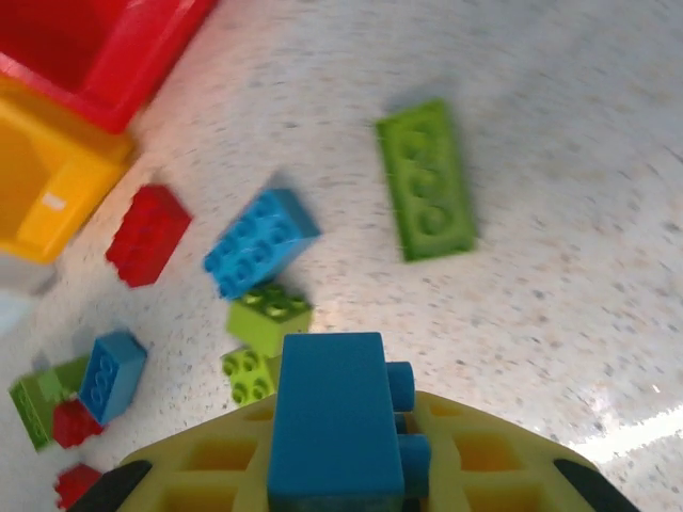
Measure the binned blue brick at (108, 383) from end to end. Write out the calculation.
Real span ≈ 7.1 cm
Opposite edges: (97, 419), (126, 331)
Span in the image = √((126 − 97)² + (419 − 331)²) = 93 px
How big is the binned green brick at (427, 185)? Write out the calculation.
Real span ≈ 6.2 cm
Opposite edges: (411, 109), (442, 255)
Span in the image = √((442 − 411)² + (255 − 109)²) = 149 px
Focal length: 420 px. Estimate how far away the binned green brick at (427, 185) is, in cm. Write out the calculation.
Distance = focal length × real span / span in the image = 420 × 6.2 / 149 = 17.5 cm
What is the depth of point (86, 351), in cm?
34.2
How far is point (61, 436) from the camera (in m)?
0.32
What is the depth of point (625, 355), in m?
0.16
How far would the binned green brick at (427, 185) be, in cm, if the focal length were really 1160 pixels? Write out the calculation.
Distance = focal length × real span / span in the image = 1160 × 6.2 / 149 = 48.3 cm
